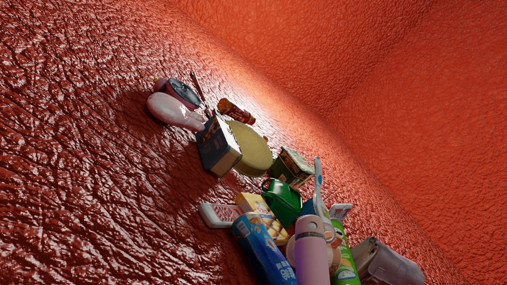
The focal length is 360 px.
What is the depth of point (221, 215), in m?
0.74
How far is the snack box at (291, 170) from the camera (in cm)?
117.0
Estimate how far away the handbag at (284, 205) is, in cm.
97.8
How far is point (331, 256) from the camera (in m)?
0.78
